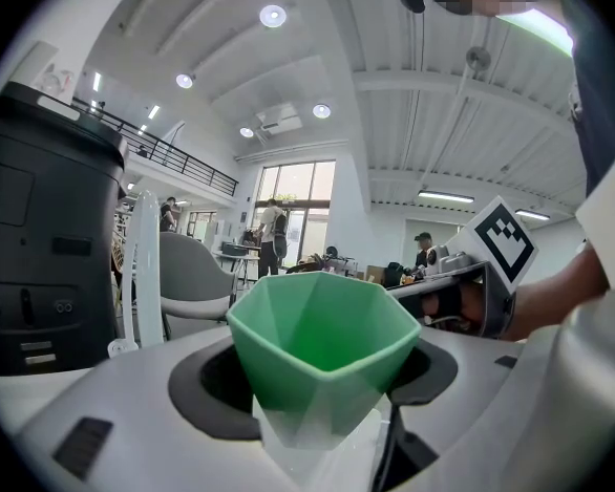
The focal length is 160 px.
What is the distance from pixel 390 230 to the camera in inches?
163.26

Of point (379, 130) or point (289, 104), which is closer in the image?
point (379, 130)

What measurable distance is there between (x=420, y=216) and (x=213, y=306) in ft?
16.334

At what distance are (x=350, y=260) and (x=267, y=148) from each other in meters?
5.104

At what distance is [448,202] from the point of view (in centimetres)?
325.2

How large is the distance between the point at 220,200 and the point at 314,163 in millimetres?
3821

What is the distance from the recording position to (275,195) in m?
5.822

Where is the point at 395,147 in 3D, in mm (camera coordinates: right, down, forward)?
(1329, -1511, 1991)

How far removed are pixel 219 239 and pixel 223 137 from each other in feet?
13.072

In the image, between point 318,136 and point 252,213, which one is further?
point 252,213

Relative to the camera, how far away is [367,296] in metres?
0.089

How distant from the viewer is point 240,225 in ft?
19.599

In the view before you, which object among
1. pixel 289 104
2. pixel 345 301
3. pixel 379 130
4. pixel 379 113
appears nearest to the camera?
pixel 345 301

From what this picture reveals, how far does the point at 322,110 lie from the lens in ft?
11.929

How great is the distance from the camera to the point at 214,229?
236.19 inches

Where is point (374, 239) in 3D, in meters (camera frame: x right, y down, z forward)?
(1.887, -0.175, 4.281)

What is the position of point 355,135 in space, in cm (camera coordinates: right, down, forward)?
(59.7, -140.2, 171.9)

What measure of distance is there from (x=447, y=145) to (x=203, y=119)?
676.2 centimetres

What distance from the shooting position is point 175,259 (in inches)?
19.66

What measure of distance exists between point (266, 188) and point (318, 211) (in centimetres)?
242.7

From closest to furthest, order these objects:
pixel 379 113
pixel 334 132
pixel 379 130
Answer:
pixel 379 113 < pixel 379 130 < pixel 334 132

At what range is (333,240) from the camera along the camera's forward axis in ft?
15.390

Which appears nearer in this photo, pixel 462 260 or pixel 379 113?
pixel 462 260
